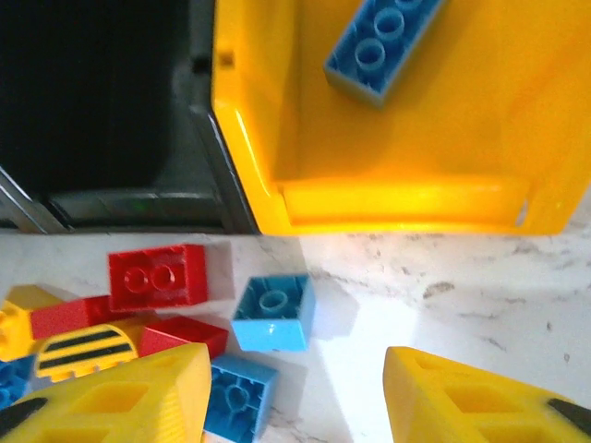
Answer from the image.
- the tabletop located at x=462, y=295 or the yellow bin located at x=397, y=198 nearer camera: The yellow bin
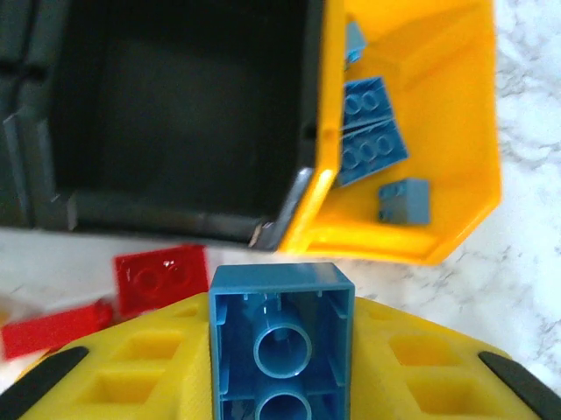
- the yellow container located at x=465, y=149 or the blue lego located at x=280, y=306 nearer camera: The blue lego
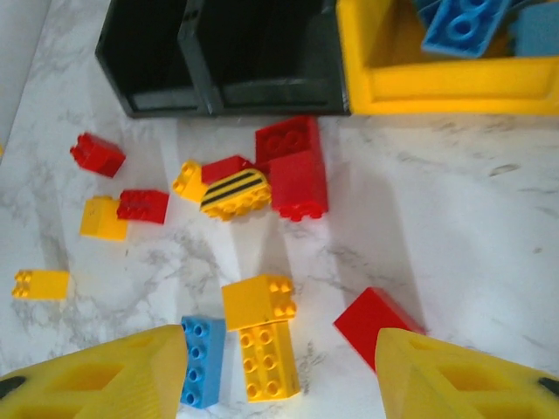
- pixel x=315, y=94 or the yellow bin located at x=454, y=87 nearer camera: The yellow bin located at x=454, y=87
